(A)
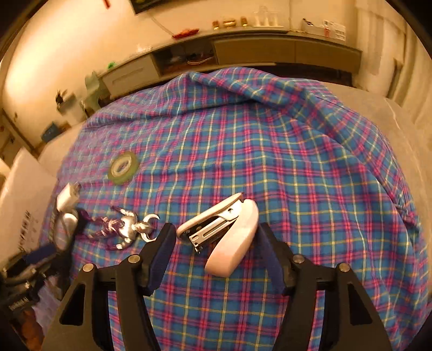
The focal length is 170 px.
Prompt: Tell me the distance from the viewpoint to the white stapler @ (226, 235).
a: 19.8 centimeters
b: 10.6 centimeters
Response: b: 10.6 centimeters

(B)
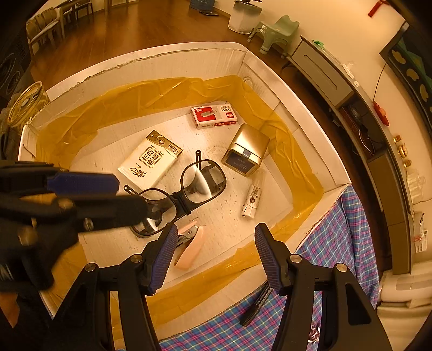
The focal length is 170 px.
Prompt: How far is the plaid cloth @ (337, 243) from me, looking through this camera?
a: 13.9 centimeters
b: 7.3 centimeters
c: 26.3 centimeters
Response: c: 26.3 centimeters

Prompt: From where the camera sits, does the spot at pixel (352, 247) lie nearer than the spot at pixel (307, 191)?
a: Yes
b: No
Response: b: No

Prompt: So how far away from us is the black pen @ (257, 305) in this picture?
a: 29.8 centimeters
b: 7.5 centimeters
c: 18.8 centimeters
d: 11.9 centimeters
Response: c: 18.8 centimeters

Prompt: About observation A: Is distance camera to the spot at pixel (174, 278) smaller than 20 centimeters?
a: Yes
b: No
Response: a: Yes

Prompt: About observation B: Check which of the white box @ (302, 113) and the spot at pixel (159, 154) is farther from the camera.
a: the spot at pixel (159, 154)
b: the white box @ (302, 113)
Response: a: the spot at pixel (159, 154)

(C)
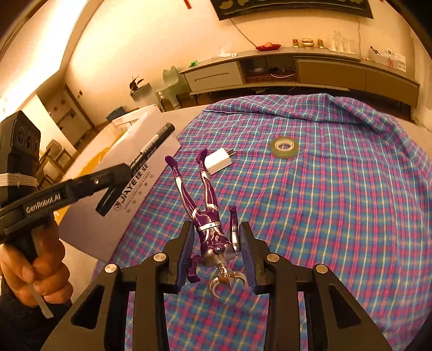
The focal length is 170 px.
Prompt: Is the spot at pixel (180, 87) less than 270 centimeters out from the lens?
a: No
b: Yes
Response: b: Yes

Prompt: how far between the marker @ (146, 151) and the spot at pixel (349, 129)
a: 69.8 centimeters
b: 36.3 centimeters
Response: b: 36.3 centimeters

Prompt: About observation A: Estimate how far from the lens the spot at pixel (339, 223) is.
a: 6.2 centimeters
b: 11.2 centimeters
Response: b: 11.2 centimeters

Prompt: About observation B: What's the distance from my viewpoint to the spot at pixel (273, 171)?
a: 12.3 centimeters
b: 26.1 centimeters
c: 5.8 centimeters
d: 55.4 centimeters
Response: b: 26.1 centimeters

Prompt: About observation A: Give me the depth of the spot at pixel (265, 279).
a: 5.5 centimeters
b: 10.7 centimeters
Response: b: 10.7 centimeters

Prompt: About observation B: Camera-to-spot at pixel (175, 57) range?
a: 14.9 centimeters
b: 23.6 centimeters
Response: a: 14.9 centimeters

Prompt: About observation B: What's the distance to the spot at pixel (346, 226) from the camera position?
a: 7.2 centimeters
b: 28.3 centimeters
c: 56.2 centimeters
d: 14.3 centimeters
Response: b: 28.3 centimeters

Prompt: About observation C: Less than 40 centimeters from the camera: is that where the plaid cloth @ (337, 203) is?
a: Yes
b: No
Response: a: Yes

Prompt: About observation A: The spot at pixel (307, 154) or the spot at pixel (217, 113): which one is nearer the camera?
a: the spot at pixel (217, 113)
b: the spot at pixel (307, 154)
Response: b: the spot at pixel (307, 154)

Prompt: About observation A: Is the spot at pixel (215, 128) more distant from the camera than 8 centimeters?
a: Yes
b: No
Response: a: Yes

